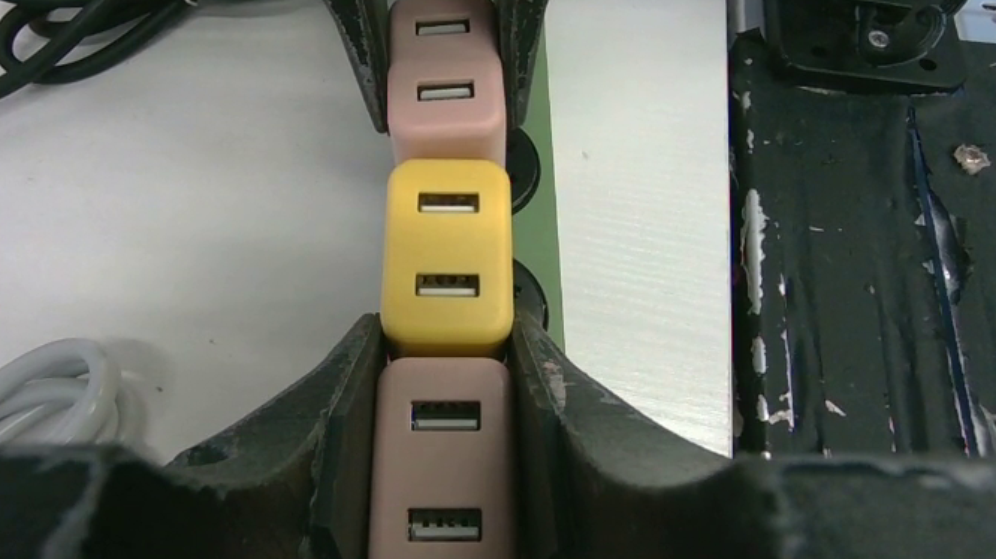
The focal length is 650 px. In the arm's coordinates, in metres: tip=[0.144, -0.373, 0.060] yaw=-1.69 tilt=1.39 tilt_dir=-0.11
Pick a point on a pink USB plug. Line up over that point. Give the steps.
Pink USB plug: pixel (444, 513)
Where the gripper would land: (448, 326)
Offset right in the image ≈ 0.000 m
Offset up in the image ≈ -0.043 m
Image right, in the arm's axes = (cos(yaw), sin(yaw)) = (cos(-1.69), sin(-1.69)) = (-0.119, -0.993)
Image up, in the arm's axes = (-sin(yaw), cos(yaw)) = (0.993, -0.119)
Move = offset right × image right + offset up × image up = 0.000 × (-0.119, -0.993) + (-0.043) × (0.993, -0.119) = (-0.043, 0.005) m
Target = tip + move = (0.144, -0.373) + (-0.043, 0.005) = (0.101, -0.368) m
Length of the move = √((-0.043)² + 0.005²) = 0.043 m
Lined up to begin with (within 0.02 m)? 0.043 ≥ 0.02, so no
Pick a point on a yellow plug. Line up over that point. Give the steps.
Yellow plug: pixel (449, 207)
Where the gripper would land: (448, 326)
Offset right in the image ≈ 0.001 m
Offset up in the image ≈ 0.015 m
Image right, in the arm's axes = (cos(yaw), sin(yaw)) = (cos(-1.69), sin(-1.69)) = (-0.119, -0.993)
Image up, in the arm's axes = (-sin(yaw), cos(yaw)) = (0.993, -0.119)
Move = offset right × image right + offset up × image up = 0.001 × (-0.119, -0.993) + 0.015 × (0.993, -0.119) = (0.015, -0.003) m
Target = tip + move = (0.144, -0.373) + (0.015, -0.003) = (0.159, -0.376) m
Length of the move = √(0.015² + (-0.003)²) = 0.015 m
Lined up to begin with (within 0.02 m)? 0.015 < 0.02, so yes
